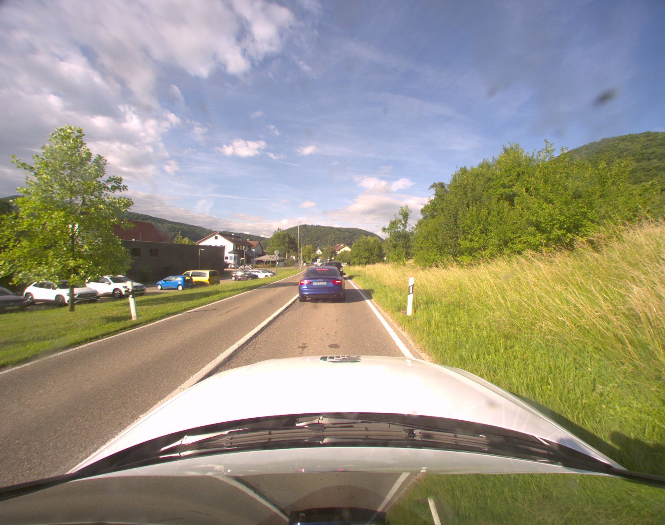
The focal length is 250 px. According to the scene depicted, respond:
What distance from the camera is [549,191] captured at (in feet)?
27.3

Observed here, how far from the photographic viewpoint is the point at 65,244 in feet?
33.0

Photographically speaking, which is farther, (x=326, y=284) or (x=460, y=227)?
(x=460, y=227)

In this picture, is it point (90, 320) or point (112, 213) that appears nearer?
point (90, 320)

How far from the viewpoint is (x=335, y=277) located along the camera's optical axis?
9.07 metres

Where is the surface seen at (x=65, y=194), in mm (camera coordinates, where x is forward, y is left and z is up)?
(10774, 11781, 2837)

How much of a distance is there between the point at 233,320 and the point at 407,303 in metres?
5.04

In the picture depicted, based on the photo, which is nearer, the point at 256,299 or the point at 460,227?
the point at 256,299

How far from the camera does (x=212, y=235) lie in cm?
7308

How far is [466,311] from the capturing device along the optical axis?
620cm

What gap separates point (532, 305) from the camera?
5066 millimetres

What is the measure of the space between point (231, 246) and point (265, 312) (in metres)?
71.6

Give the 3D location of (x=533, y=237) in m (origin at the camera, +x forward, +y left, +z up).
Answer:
(8.25, -6.49, 0.77)

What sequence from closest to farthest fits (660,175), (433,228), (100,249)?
(100,249) < (433,228) < (660,175)

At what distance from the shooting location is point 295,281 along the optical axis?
2026cm

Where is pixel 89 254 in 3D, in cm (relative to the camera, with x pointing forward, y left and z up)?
(1195, 1190, 31)

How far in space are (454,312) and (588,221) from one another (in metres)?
5.14

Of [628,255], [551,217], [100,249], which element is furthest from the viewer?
[100,249]

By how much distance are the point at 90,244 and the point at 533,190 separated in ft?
60.3

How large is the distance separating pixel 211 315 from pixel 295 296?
14.2 ft

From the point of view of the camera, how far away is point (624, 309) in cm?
305

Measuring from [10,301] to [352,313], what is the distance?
61.7ft

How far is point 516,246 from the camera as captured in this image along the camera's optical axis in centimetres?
980
